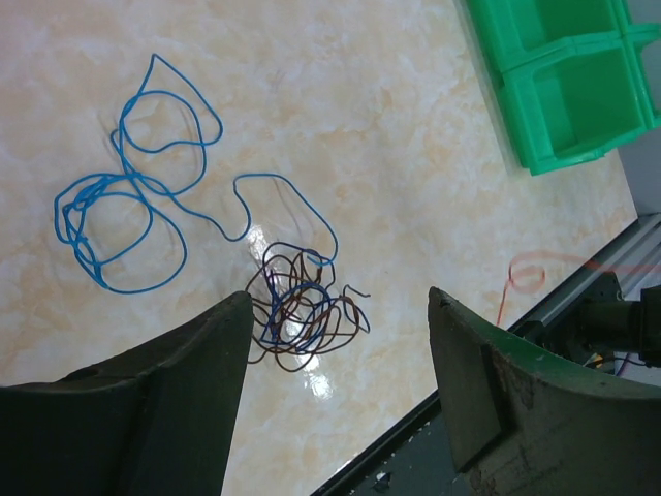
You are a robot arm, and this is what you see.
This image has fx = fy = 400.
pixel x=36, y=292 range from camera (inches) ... 9
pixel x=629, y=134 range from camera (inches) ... 19
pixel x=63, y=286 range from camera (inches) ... 10
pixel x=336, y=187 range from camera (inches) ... 14
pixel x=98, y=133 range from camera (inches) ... 10
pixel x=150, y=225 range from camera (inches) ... 11
